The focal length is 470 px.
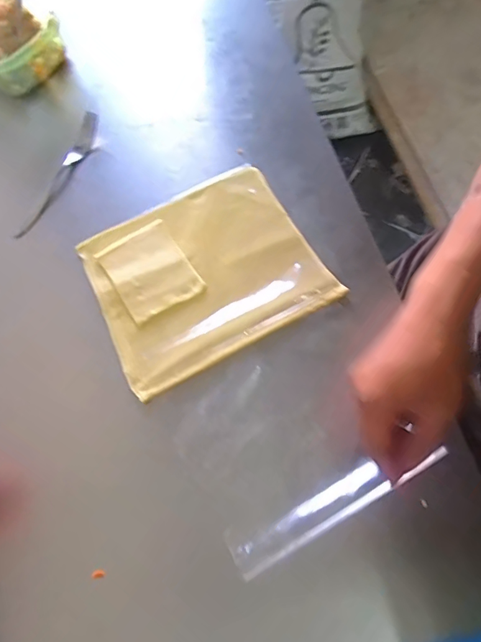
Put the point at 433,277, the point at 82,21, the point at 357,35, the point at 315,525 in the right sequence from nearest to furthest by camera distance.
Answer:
the point at 433,277 < the point at 315,525 < the point at 82,21 < the point at 357,35

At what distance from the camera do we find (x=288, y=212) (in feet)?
1.798

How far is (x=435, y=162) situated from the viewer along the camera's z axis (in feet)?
4.532

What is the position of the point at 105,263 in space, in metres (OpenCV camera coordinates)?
(-0.149, -0.063, 0.517)

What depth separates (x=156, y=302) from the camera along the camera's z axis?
50.0cm

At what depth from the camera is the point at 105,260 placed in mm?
519

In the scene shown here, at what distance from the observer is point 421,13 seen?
5.258ft

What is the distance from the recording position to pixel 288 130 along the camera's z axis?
58.4cm

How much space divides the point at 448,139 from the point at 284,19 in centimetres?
58.6

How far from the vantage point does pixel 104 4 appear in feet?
2.396

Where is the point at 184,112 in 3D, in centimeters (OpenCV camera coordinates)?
(-10.1, -37.6, 84.6)

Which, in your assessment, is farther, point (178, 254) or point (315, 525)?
point (178, 254)

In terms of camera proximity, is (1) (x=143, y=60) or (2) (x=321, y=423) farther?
(1) (x=143, y=60)

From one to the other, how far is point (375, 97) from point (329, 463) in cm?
142.5

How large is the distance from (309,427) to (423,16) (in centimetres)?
171.8

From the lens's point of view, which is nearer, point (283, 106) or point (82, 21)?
point (283, 106)

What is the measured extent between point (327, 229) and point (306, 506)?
0.965 ft

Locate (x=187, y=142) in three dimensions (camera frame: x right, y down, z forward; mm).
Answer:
(-65, -220, 579)

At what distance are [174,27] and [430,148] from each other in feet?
2.960

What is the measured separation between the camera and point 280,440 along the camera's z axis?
451mm

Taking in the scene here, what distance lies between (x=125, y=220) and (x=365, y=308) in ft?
0.961

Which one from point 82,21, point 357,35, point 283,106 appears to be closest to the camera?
point 283,106

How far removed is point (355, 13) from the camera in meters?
1.482
